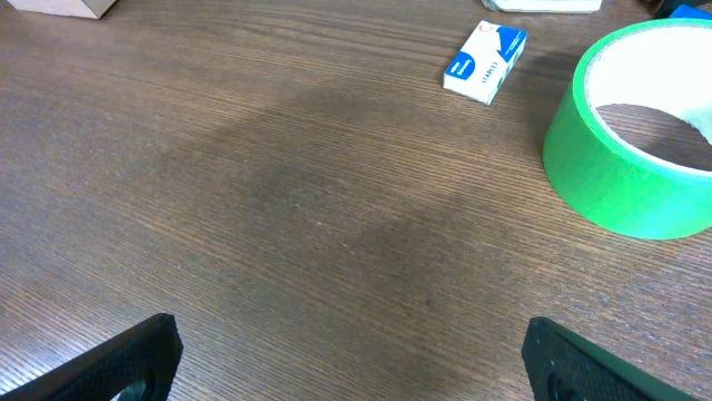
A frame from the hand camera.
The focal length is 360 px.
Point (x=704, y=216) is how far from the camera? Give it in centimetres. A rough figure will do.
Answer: 15 centimetres.
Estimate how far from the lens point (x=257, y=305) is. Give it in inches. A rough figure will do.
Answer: 7 inches.
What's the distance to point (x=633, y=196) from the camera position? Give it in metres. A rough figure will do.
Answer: 0.15 metres.
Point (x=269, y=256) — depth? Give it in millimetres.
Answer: 202 millimetres.
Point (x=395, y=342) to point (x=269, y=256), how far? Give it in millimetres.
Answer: 82 millimetres.
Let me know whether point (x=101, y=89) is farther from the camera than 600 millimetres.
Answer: Nope.
